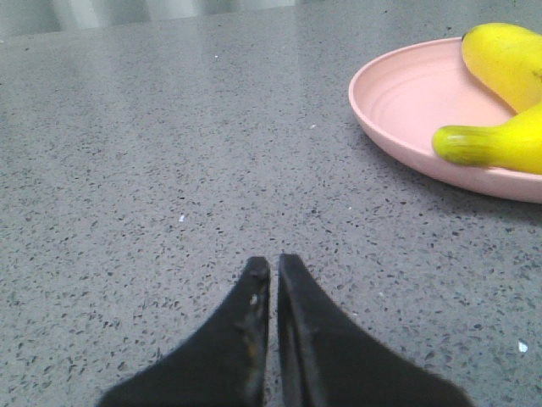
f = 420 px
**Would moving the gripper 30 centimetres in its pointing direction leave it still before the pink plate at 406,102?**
Nope.

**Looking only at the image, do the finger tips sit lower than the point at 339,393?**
Nope.

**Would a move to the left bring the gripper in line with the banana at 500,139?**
Nope.

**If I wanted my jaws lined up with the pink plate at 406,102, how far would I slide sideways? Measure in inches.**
3.9 inches to the right.

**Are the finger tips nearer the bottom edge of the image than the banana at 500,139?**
Yep.

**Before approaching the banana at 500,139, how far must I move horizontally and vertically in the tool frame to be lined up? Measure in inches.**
3.8 inches to the right, then 1.1 inches up.

